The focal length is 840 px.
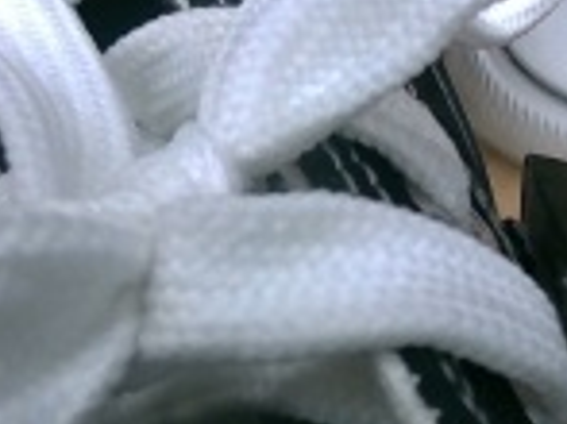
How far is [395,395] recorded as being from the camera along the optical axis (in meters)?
0.07

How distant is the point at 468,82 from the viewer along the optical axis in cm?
26.1

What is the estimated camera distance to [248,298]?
67mm

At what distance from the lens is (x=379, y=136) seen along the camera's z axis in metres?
0.08

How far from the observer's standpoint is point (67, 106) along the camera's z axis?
0.270 ft

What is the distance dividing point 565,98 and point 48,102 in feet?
0.65

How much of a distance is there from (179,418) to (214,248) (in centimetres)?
1.8

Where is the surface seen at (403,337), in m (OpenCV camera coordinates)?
(0.010, 0.010, 0.067)

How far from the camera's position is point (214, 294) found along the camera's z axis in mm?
67

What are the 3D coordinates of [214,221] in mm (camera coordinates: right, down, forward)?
(-5, 1, 69)

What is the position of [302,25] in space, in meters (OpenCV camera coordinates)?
(0.002, -0.016, 0.075)

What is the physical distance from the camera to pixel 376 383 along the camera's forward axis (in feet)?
0.23

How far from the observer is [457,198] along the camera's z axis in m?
0.09

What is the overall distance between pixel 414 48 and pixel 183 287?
2.9 cm

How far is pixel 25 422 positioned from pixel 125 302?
0.01 meters

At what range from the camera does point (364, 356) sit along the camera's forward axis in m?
0.07
